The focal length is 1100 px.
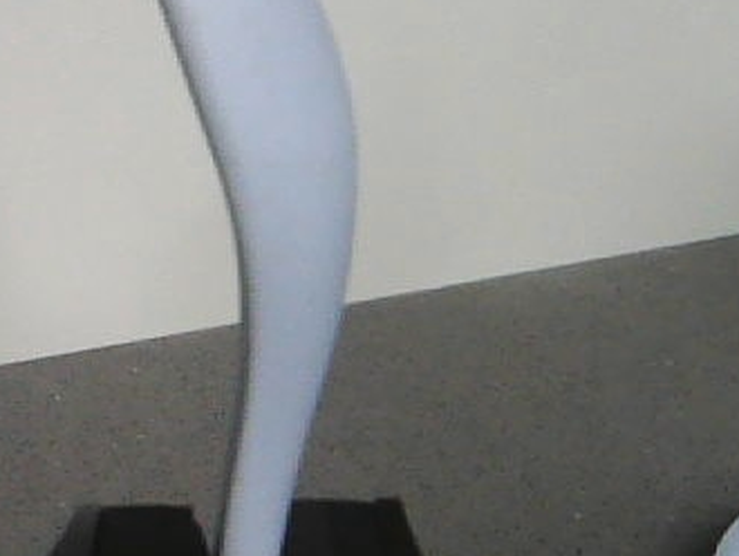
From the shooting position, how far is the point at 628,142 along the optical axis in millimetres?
821

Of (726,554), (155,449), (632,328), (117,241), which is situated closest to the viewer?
(726,554)

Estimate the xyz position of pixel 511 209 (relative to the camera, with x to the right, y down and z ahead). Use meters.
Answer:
(0.100, -0.048, 0.807)

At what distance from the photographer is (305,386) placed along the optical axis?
9.6 centimetres

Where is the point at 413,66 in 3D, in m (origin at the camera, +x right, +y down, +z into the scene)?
(0.028, -0.136, 0.727)

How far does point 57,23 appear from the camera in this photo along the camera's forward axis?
2.045 ft

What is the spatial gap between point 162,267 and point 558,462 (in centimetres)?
27.7

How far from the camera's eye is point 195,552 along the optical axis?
103 mm

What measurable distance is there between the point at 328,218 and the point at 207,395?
598 millimetres

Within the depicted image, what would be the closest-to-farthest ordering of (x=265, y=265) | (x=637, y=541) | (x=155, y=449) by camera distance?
(x=265, y=265), (x=637, y=541), (x=155, y=449)

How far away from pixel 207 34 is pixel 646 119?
2.513 ft

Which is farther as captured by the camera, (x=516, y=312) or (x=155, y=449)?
(x=516, y=312)

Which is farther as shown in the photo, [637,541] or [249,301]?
[637,541]

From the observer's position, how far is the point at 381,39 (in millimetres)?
710

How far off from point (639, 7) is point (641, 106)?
7.1cm

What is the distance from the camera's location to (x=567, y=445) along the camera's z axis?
0.65 meters

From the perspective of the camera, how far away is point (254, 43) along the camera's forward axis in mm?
88

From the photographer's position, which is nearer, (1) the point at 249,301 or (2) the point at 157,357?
(1) the point at 249,301

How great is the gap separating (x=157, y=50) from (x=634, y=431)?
1.169 feet

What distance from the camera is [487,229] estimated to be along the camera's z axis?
0.81 m

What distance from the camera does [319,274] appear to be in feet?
0.31

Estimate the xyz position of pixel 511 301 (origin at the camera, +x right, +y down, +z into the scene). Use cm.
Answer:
(9.9, 1.7, 79.7)

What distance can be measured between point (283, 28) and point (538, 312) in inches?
27.70
